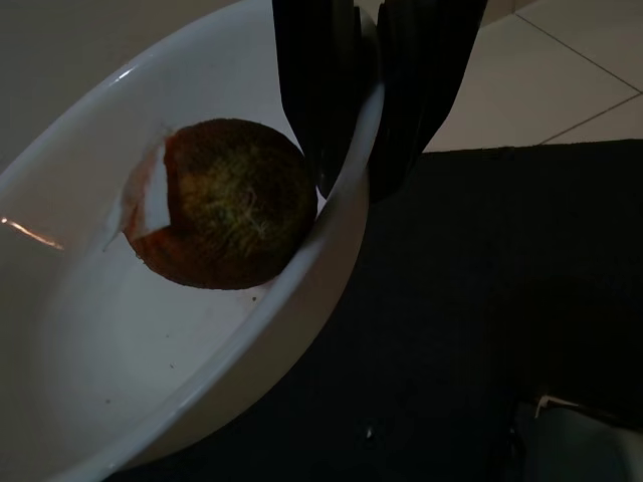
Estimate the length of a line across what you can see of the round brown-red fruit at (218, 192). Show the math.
Actual span ≈ 3.3 cm
Edges: (218, 118), (218, 289)
Span in pixels = 289 - 118 = 171 px
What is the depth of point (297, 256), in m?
0.067
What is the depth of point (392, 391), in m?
0.441
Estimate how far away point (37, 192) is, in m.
0.170
